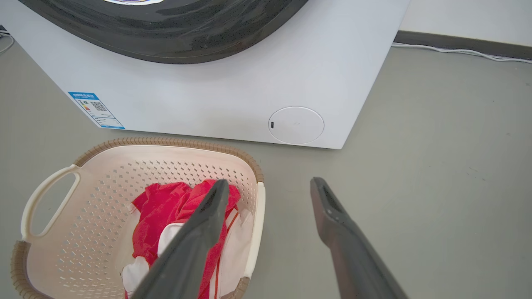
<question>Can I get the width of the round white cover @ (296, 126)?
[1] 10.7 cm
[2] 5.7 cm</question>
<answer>[1]</answer>
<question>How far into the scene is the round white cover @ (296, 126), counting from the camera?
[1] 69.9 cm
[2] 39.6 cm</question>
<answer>[2]</answer>
